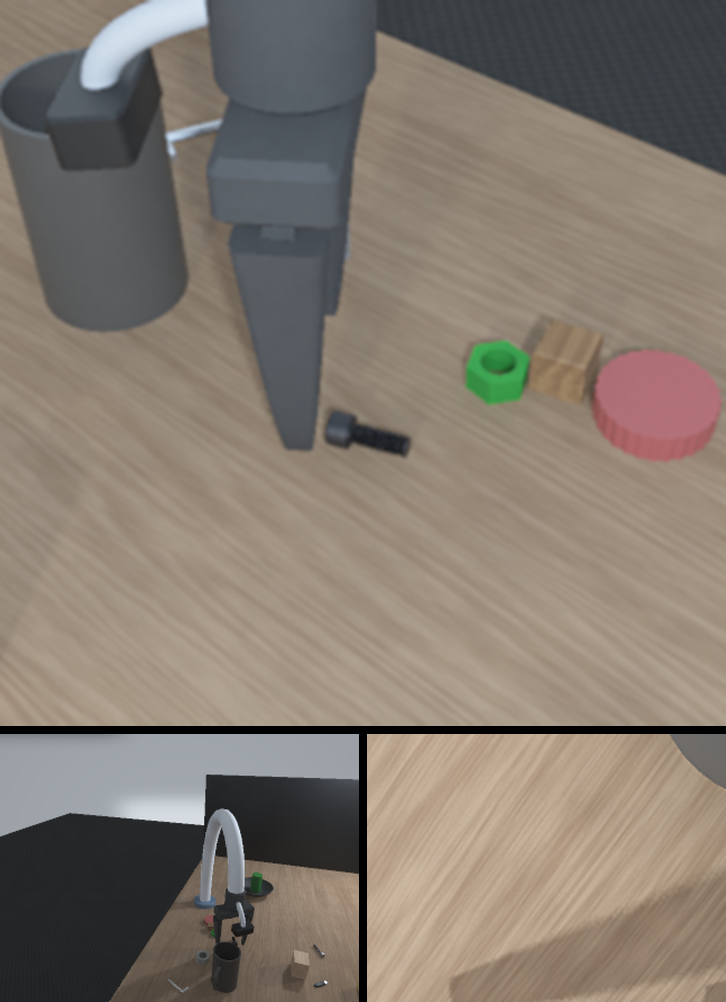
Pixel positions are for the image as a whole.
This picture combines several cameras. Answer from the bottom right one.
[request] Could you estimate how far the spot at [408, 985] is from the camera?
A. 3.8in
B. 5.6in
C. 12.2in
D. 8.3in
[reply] B. 5.6in
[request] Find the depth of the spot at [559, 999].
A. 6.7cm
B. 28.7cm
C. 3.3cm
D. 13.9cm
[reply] D. 13.9cm
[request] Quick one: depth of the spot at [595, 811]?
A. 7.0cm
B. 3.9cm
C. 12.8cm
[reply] C. 12.8cm
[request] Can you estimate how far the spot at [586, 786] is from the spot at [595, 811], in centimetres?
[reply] 0.8cm
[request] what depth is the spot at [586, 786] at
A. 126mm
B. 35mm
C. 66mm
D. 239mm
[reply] A. 126mm
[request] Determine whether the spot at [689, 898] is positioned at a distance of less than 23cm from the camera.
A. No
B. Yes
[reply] B. Yes
